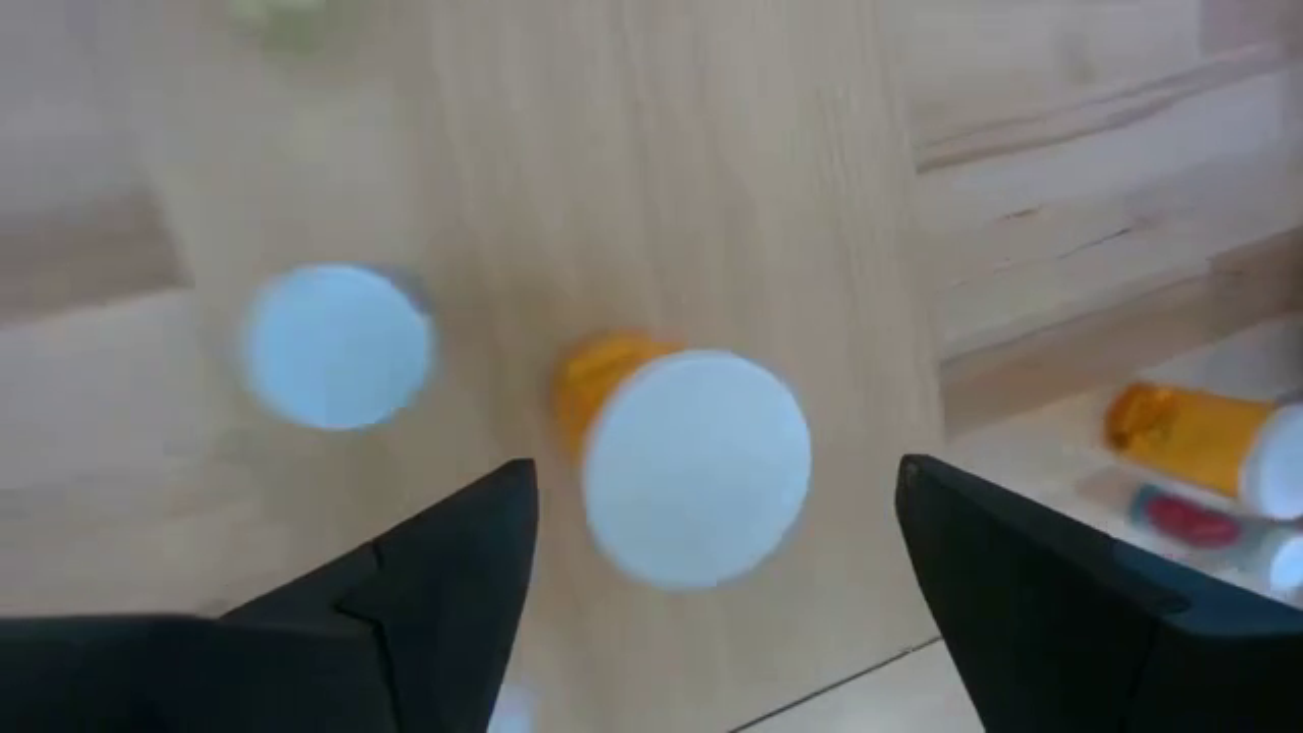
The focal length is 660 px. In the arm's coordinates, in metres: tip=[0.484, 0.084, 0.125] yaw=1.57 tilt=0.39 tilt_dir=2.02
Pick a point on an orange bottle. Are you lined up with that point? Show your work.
Orange bottle: at (683, 459)
Where the gripper would land: (693, 468)
Error right in the picture ≈ -0.002 m
Error up in the picture ≈ 0.002 m
Picture right, in the arm's axes = (cos(yaw), sin(yaw)) = (cos(1.57), sin(1.57)) = (0.001, 1.000)
Picture up, in the arm's axes = (-sin(yaw), cos(yaw)) = (-1.000, 0.001)
Move = error right · picture right + error up · picture up = -0.002 · (0.001, 1.000) + 0.002 · (-1.000, 0.001) = (-0.002, -0.002) m
New position = tip + move = (0.484, 0.084) + (-0.002, -0.002) = (0.482, 0.082) m
Length of the move = √((-0.002)² + (-0.002)²) = 0.003 m
Lined up (within 0.02 m)? 0.003 < 0.02, so yes
